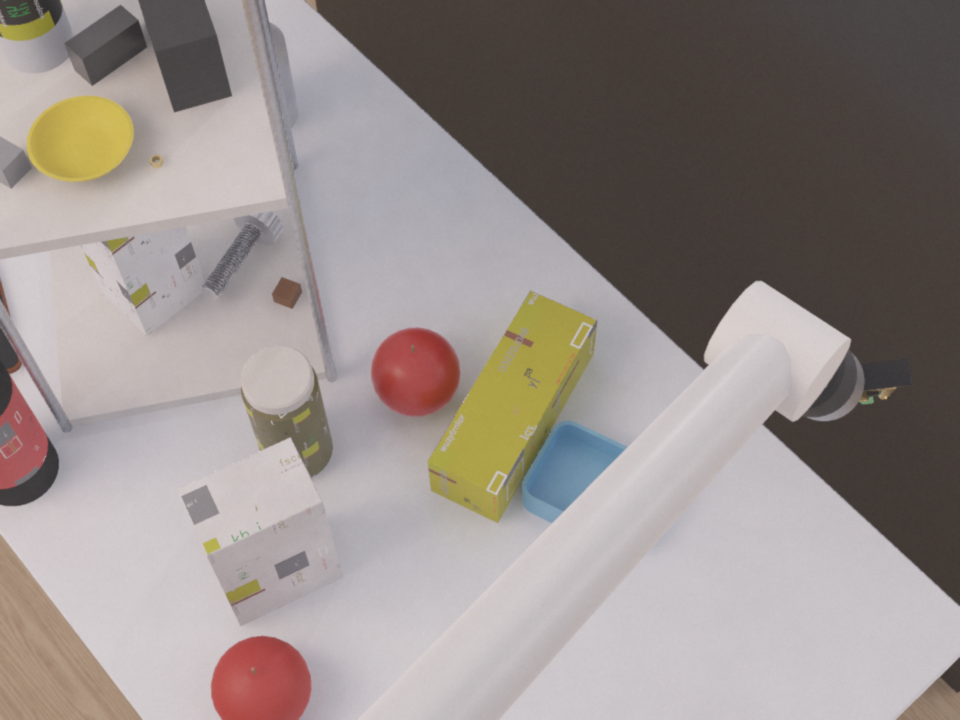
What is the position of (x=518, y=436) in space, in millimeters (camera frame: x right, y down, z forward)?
(34, 68, 1320)

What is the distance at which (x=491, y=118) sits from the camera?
6.574 feet

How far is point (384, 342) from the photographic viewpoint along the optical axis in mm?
1370

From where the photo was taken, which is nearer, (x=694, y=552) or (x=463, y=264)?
(x=694, y=552)

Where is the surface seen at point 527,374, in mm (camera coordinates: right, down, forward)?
(43, 13, 1350)

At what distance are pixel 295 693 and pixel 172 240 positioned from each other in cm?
42.9

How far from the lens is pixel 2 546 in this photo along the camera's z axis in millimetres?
2066

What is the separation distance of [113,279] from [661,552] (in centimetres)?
56.0

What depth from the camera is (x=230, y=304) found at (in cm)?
145.1

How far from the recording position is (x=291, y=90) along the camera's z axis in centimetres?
153.4

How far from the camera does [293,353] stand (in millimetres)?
1268

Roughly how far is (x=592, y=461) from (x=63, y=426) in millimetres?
494

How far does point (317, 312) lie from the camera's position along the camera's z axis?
1.309 m

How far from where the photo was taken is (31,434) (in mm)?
1306

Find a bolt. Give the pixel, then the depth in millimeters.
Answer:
(241,248), 1445 millimeters

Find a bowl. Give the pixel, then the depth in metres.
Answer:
[80,138], 1.190 metres

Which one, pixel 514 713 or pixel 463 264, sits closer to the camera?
pixel 514 713

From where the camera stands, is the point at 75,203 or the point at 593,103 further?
the point at 593,103

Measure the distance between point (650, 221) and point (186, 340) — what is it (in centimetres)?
64.5
